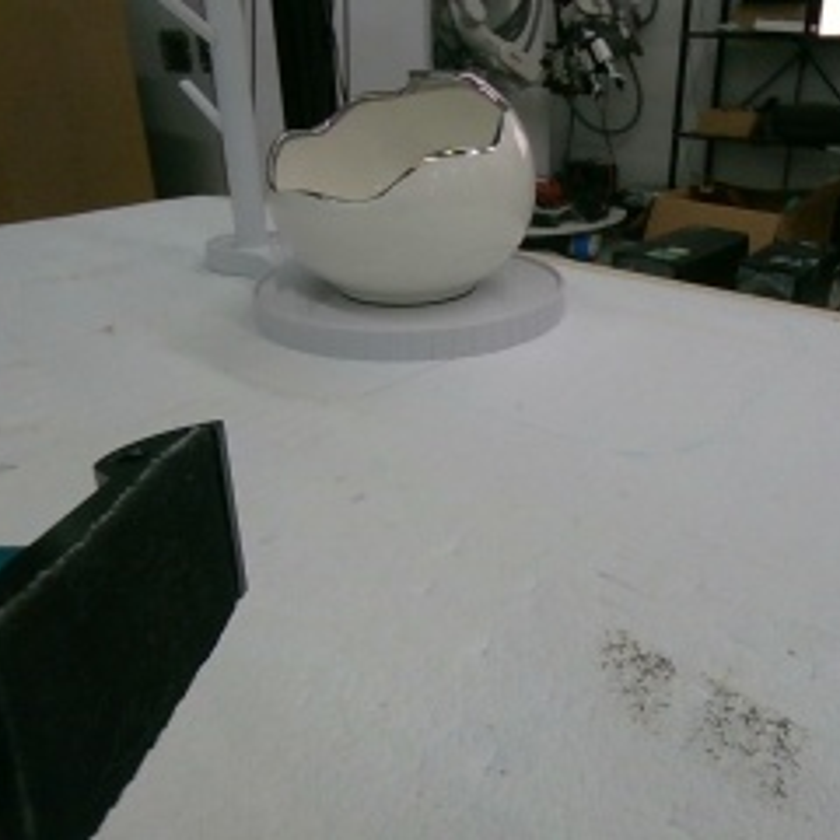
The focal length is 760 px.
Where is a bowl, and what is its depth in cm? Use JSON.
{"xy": [400, 183], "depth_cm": 32.6}
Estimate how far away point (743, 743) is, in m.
0.161
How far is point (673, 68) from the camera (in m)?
3.351
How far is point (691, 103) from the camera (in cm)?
340.0
